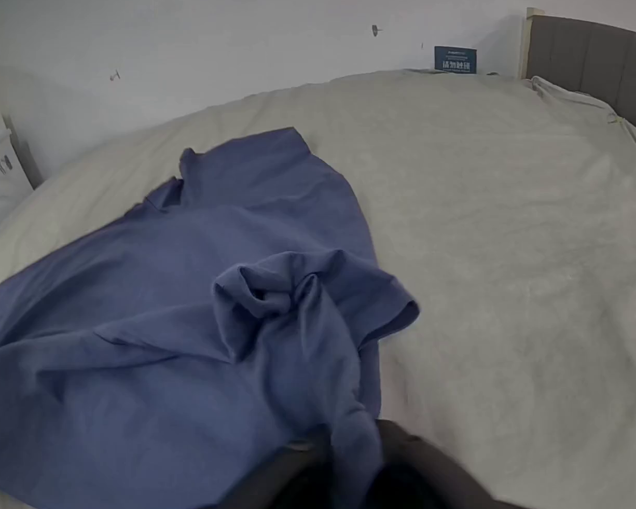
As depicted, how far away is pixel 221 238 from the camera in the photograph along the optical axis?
24.5 centimetres

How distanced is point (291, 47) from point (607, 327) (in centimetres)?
113.8

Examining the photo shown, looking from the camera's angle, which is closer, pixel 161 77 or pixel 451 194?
pixel 451 194

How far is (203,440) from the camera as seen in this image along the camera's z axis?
0.432 feet

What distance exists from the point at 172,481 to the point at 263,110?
68.2 cm

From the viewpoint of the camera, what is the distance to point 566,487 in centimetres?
7.5

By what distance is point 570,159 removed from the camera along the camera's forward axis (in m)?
0.305

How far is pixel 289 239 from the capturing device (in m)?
0.225

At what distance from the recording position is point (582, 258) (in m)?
0.179

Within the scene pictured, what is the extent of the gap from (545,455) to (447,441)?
5.5 cm

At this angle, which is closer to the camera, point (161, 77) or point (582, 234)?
point (582, 234)

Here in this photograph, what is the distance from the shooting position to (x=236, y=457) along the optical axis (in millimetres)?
123

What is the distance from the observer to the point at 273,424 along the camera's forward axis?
132 millimetres

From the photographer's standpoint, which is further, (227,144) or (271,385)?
(227,144)

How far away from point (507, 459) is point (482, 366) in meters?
0.054

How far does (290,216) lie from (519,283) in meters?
0.191

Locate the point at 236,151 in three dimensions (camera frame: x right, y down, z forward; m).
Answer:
(-0.108, -0.135, 0.367)

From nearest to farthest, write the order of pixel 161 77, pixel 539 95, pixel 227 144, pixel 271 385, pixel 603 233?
pixel 271 385 < pixel 603 233 < pixel 227 144 < pixel 539 95 < pixel 161 77

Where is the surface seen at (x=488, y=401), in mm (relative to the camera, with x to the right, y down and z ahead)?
(88, 75, 122)

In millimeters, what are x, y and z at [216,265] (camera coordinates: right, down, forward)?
(-79, 7, 223)

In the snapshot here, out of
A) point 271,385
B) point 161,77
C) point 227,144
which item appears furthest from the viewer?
point 161,77

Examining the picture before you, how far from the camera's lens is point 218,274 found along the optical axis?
21.5 cm

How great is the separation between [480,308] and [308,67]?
1064 millimetres
